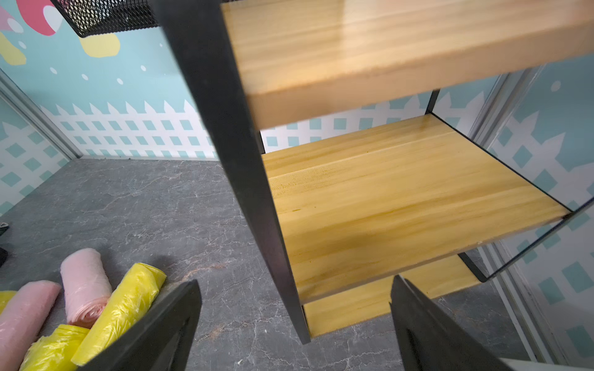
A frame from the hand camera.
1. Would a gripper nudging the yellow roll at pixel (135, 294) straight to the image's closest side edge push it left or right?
left
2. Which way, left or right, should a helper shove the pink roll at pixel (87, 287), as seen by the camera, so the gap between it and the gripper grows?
left
